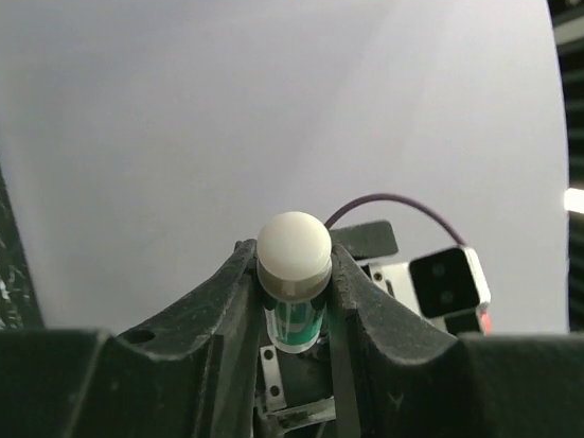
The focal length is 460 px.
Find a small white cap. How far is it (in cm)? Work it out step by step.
Location: (294, 235)
Edge pixels: (294, 211), (294, 297)
Size in the image = 297 - 211 = 86 px
Actual size: about 2.0 cm
Distance from the camera = focal length * actual size / size in the image = 460 * 2.0 / 86 = 10.7 cm
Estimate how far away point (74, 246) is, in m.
0.795
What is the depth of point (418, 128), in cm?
80.2
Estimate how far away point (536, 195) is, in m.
0.830
